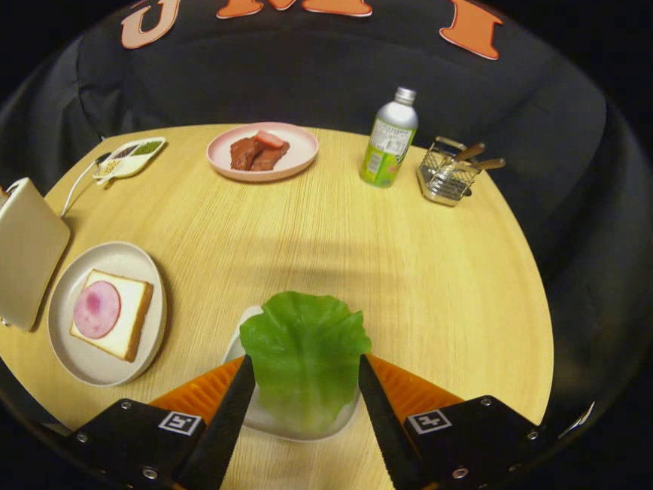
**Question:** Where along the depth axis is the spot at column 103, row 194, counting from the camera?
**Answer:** Maybe 0.322 m.

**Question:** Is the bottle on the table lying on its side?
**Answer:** No, the bottle is standing upright.

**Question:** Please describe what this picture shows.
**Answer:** The picture shows a two-jawed gripper at a light wooden table with a green lettuce leaf between its jaws, surrounded by a plate holding a slice of bread topped with a round pink slice, a pink plate of brown meat-like pieces, a bottle, a small wire basket and a divided dish, with a dark cloth behind.

